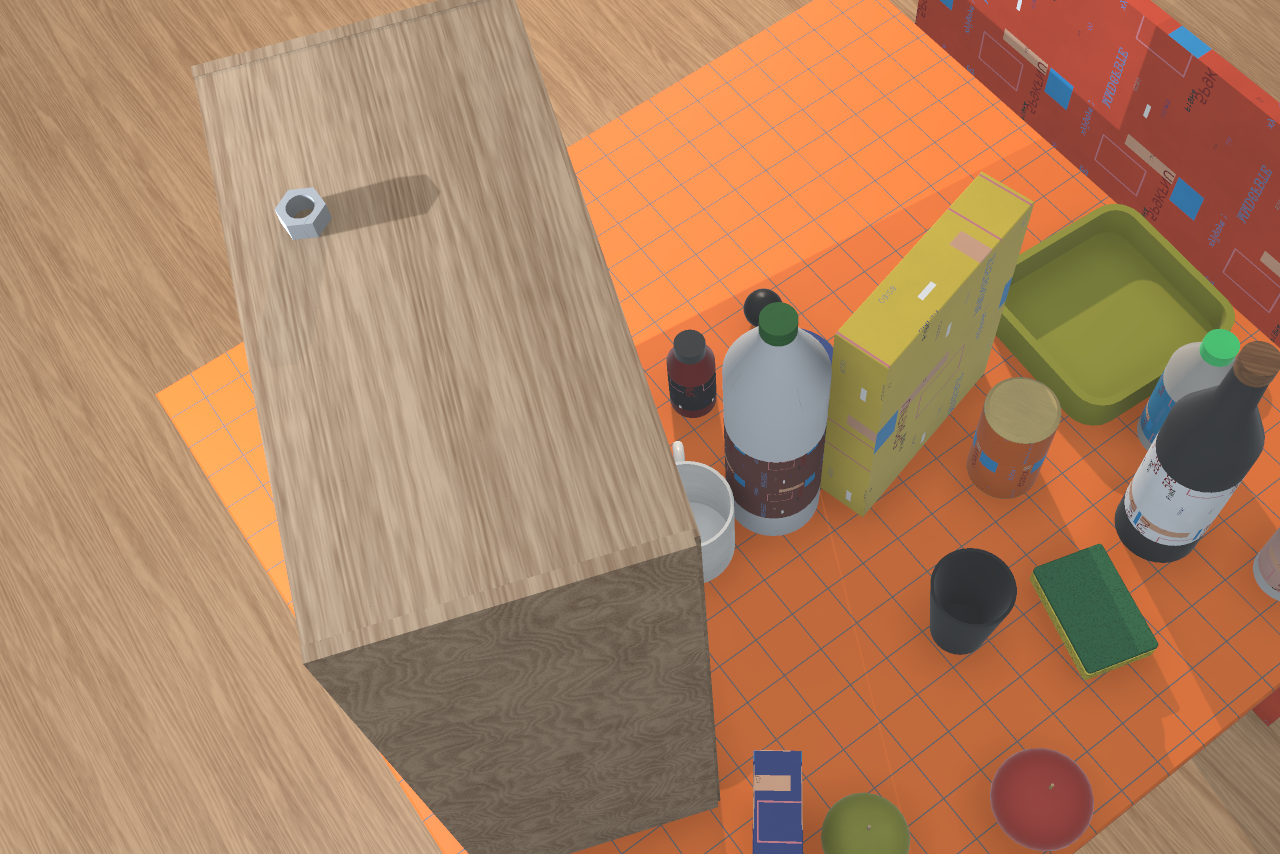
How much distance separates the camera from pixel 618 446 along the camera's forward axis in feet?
2.42

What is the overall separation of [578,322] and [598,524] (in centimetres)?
12.2

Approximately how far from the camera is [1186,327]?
4.576ft

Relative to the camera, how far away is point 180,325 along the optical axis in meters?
2.54

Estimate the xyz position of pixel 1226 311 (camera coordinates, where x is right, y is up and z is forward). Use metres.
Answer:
(0.563, 0.111, 1.357)

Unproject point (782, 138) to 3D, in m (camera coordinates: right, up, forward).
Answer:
(0.155, 0.314, 1.542)

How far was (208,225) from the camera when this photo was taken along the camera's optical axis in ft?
8.66

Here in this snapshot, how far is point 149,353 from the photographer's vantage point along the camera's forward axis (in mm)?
2514

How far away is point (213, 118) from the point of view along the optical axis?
0.86 metres

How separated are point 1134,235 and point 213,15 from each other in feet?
6.90

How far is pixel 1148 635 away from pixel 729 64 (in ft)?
2.54

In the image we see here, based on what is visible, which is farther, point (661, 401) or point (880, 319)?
point (661, 401)

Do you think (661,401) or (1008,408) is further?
(661,401)

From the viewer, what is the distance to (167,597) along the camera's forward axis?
7.517 ft

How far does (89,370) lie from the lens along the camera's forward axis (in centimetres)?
250.6

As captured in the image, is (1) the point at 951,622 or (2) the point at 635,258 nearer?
(1) the point at 951,622

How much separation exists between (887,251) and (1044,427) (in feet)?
1.04
